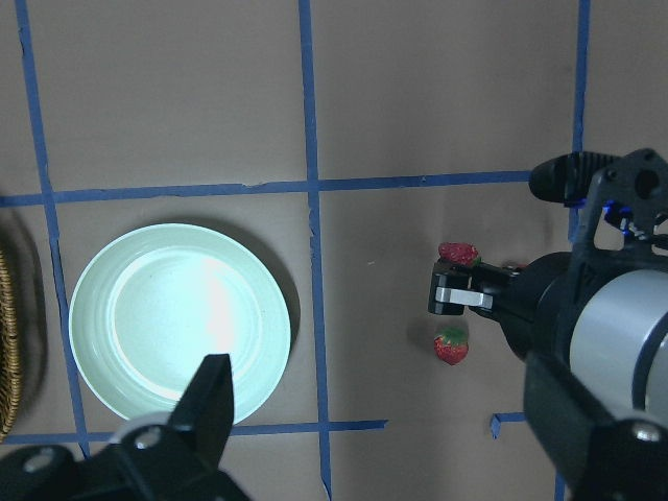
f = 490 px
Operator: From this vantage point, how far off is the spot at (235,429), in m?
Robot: 0.480 m.
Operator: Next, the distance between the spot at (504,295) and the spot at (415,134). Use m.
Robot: Just about 0.189 m.
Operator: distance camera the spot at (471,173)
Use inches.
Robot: Estimated at 17.3 in.
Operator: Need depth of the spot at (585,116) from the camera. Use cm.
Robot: 43.2 cm or so.
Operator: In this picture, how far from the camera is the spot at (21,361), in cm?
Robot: 46.2 cm or so.
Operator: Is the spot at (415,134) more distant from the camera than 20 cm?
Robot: yes
